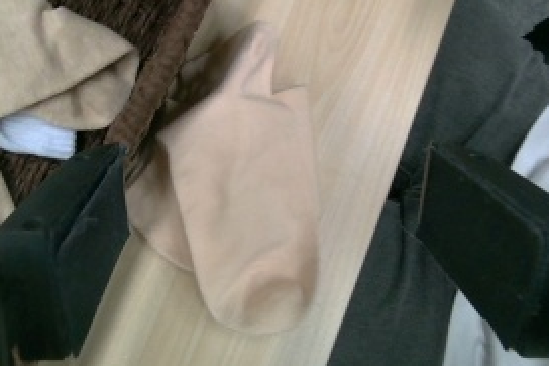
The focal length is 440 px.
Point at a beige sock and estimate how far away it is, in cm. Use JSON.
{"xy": [225, 189], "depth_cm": 24.7}
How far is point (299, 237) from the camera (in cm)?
26.8
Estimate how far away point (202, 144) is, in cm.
22.7
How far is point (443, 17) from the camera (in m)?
0.310
